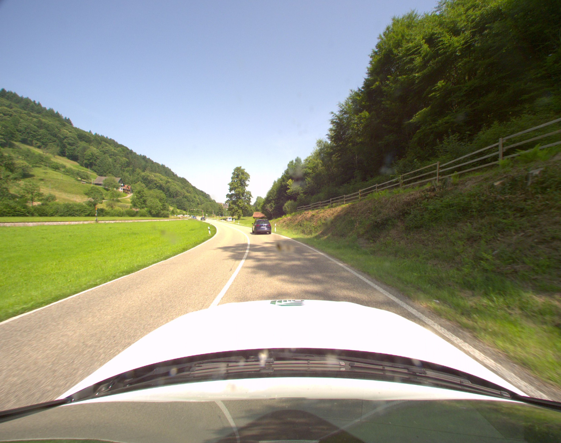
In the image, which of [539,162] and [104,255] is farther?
[104,255]

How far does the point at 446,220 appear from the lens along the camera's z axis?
23.0ft

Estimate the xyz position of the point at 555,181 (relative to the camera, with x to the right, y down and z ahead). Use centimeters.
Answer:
(603, -86, 467)

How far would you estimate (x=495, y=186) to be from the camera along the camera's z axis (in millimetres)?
5668

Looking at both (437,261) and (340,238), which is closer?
(437,261)

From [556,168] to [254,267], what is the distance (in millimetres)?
7942

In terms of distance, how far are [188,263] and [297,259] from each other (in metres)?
4.11

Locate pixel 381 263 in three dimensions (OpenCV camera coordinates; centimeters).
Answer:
(296, 129, 639)

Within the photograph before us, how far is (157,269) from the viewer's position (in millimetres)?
7063

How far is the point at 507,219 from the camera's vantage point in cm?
493

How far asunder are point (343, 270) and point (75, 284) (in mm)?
7359

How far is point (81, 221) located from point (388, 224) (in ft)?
274

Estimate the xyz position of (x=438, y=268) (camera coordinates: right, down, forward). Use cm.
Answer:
(386, 120, 525)

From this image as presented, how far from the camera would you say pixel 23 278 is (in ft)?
35.0

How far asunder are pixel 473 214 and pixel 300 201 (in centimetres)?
3500

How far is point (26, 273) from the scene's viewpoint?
11.3 meters

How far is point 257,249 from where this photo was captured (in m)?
11.3

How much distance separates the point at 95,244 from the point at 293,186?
112 ft

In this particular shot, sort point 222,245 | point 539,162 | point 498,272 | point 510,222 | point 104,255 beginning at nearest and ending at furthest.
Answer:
1. point 498,272
2. point 510,222
3. point 539,162
4. point 222,245
5. point 104,255

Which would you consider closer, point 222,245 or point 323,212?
point 222,245

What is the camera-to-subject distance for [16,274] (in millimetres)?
11389

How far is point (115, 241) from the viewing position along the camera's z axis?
24.7 m

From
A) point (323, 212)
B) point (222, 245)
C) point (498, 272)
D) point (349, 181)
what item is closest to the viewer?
point (498, 272)
